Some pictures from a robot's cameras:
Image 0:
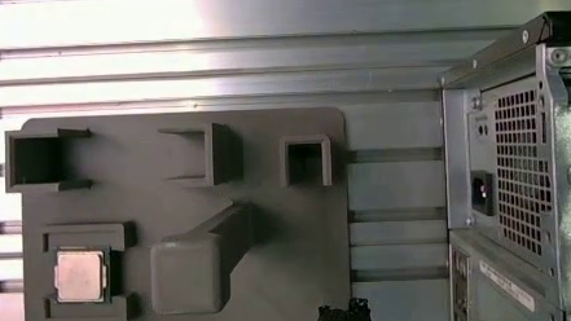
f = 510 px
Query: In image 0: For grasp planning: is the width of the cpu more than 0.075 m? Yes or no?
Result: no
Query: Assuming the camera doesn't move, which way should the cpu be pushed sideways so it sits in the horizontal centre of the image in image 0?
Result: right
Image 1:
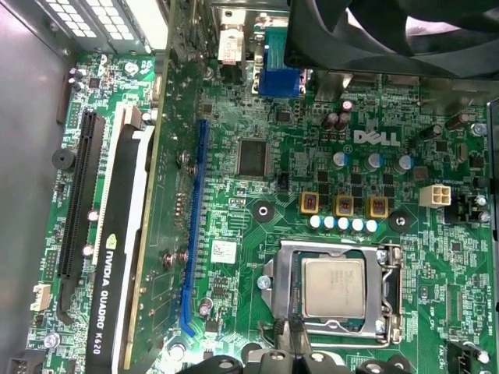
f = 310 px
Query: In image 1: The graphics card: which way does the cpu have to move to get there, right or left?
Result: left
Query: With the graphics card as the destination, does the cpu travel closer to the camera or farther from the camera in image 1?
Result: closer
